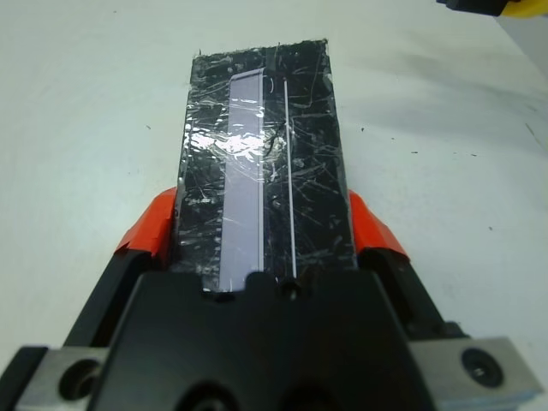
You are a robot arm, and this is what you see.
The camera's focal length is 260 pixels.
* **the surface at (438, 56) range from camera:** 20.8 centimeters
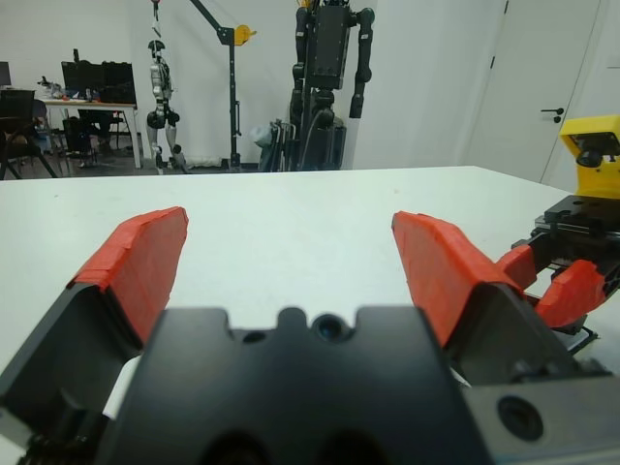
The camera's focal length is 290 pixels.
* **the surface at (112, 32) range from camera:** 308.7 centimeters
